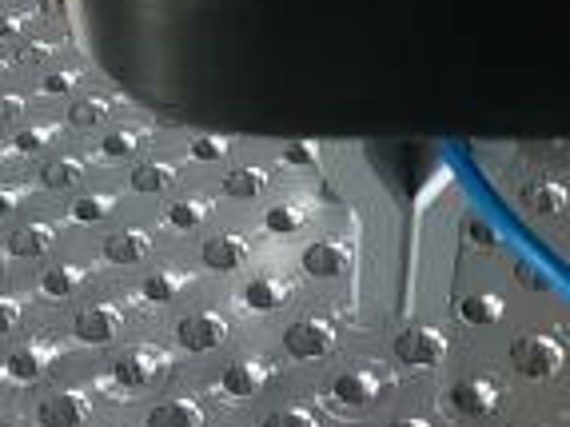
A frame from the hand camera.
Less than 0.57 m from the camera: is that where the surface at <57, 293> is? True or false?
Answer:
true
Less than 0.5 m from the camera: is that where the surface at <205, 297> is? True or false?
Answer:
true
Less than 0.1 m from the camera: is that where the surface at <217, 401> is? True or false?
Answer:
false
Less than 0.1 m from the camera: is that where the surface at <304, 305> is? True or false?
Answer:
false
